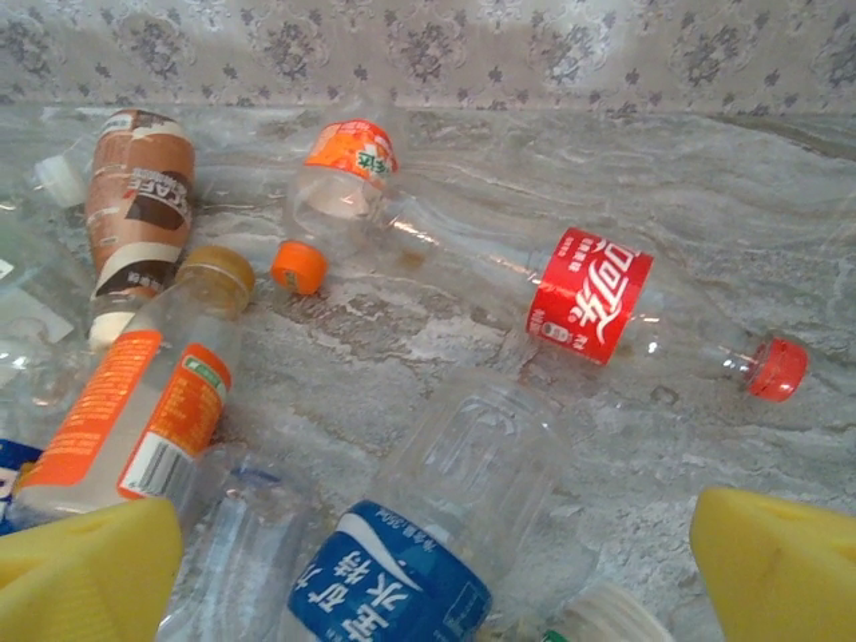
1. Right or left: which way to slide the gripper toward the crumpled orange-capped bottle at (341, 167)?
The crumpled orange-capped bottle at (341, 167) lies to the gripper's left.
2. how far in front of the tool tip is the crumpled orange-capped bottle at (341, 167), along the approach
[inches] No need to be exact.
Looking down the gripper's axis, the fingertips are behind the crumpled orange-capped bottle at (341, 167) by 10 inches.
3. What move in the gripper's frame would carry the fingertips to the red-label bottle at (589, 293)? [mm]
The fingertips will meet the red-label bottle at (589, 293) after a gripper-frame move of 76 millimetres right, 23 millimetres down and 163 millimetres forward.
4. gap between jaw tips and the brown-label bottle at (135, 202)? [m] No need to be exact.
Right now, the brown-label bottle at (135, 202) is 0.29 metres from the gripper tips.
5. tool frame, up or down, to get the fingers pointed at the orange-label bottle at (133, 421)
In the gripper's own frame, pointing straight at the orange-label bottle at (133, 421) requires the gripper to move down.
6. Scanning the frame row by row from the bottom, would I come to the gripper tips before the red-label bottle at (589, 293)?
Yep.
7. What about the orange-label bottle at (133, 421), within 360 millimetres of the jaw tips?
yep
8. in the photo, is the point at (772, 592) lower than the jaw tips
Yep.
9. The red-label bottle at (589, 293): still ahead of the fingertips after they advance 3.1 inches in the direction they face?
yep
